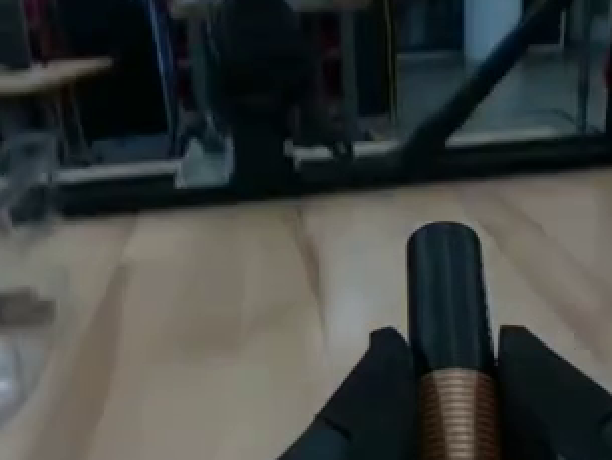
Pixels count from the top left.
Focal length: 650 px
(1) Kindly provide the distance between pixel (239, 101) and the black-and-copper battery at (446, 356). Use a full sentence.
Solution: Measured point to point, pixel (239, 101) and the black-and-copper battery at (446, 356) are 514 mm apart.
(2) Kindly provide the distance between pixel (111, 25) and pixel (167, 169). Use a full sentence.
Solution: Measured point to point, pixel (111, 25) and pixel (167, 169) are 2870 mm apart.
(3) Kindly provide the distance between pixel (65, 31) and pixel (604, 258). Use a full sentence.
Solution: Measured point to point, pixel (65, 31) and pixel (604, 258) are 3281 mm apart.
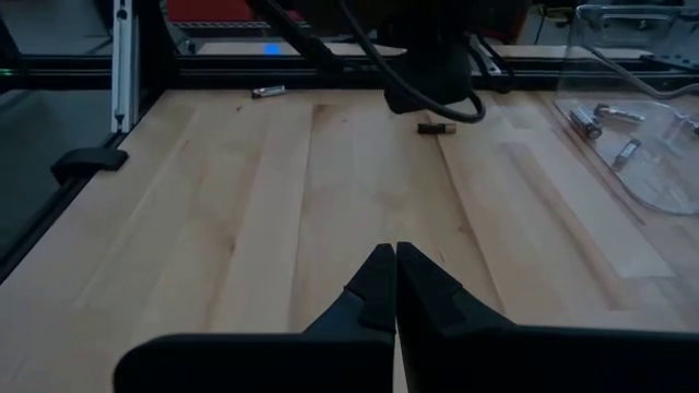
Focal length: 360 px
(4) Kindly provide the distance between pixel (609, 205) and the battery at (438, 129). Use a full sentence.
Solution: Measured point to point, pixel (609, 205) and the battery at (438, 129) are 175 mm apart.
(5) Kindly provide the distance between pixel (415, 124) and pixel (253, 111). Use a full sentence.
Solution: Measured point to point, pixel (415, 124) and pixel (253, 111) are 191 mm apart.
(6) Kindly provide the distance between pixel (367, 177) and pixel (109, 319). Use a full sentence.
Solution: Measured point to point, pixel (367, 177) and pixel (109, 319) are 220 mm apart.
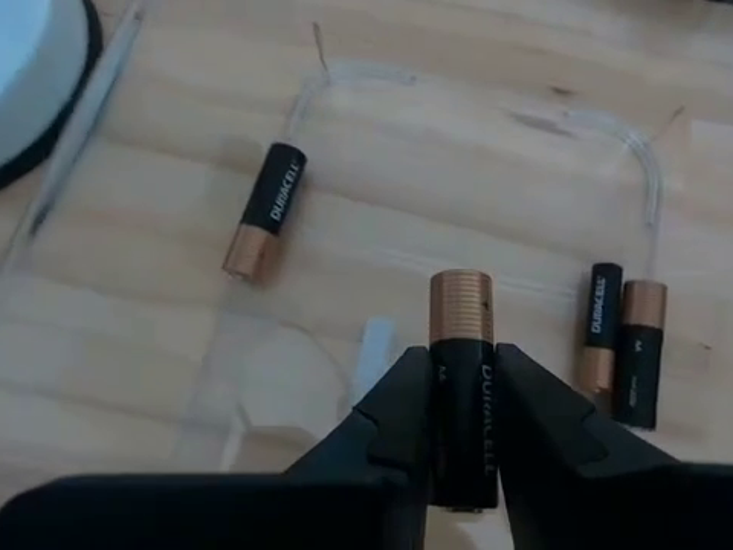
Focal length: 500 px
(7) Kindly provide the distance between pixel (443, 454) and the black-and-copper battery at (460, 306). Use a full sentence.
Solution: Measured point to point, pixel (443, 454) and the black-and-copper battery at (460, 306) are 29 mm apart.
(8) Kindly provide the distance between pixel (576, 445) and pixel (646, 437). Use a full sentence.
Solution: Measured point to point, pixel (576, 445) and pixel (646, 437) are 124 mm apart.
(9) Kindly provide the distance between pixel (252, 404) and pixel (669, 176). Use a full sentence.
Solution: Measured point to point, pixel (252, 404) and pixel (669, 176) are 175 mm apart.
